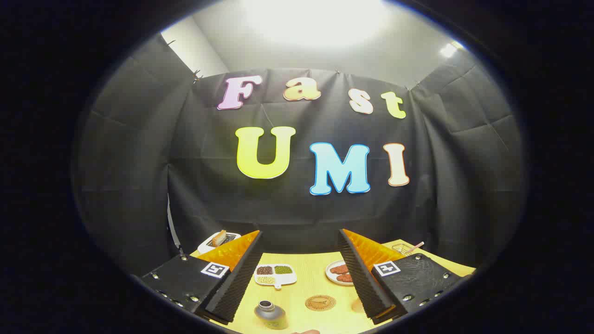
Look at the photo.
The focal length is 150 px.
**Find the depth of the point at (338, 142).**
around 746 mm

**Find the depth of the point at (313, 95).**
around 781 mm

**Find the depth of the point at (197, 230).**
around 631 mm

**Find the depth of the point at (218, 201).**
around 661 mm

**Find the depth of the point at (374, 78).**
around 859 mm

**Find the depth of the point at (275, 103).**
around 757 mm

